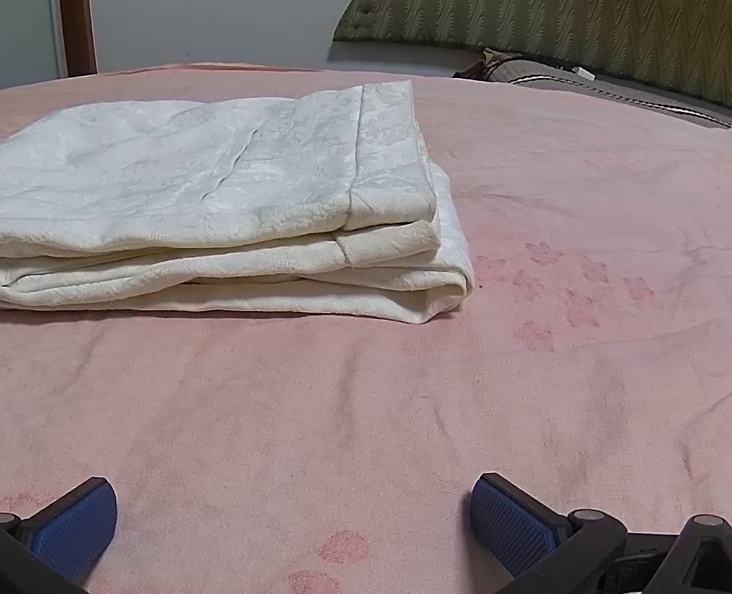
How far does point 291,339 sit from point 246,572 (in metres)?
0.100

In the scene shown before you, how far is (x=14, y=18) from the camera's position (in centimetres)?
107.6

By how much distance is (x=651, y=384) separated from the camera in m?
0.204

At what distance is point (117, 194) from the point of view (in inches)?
10.93

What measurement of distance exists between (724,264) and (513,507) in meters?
0.285

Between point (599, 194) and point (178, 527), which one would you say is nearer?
point (178, 527)

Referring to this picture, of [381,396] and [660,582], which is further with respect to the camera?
[381,396]

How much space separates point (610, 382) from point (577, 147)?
0.336 metres

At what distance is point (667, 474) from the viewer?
166 mm

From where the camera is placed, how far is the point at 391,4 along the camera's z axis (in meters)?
1.255

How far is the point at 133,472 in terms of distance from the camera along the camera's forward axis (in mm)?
162

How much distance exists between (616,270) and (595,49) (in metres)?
1.228

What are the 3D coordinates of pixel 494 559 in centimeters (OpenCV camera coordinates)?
(4.0, 7.6, 14.8)

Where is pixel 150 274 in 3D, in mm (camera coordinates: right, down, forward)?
(-88, -10, 214)

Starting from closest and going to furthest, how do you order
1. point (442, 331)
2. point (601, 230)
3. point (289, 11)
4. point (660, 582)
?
point (660, 582), point (442, 331), point (601, 230), point (289, 11)

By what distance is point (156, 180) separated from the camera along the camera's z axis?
0.953 feet

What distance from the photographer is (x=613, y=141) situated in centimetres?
51.3

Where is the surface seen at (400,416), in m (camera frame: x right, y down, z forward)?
(0.012, 0.042, 0.190)

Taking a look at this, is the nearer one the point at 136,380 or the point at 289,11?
the point at 136,380

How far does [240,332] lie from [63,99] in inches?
23.32

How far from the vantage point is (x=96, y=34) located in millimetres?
1366

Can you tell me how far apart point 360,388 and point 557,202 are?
0.227m

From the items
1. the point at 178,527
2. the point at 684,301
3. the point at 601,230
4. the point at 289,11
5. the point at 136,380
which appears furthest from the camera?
the point at 289,11
